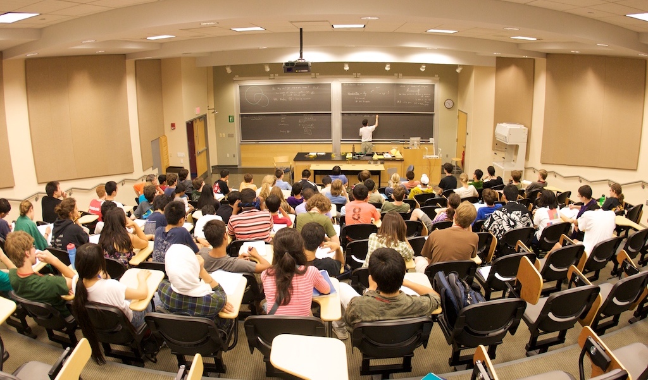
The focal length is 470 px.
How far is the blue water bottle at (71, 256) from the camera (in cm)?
479.3
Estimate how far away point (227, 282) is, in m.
3.750
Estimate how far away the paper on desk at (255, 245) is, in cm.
446.1
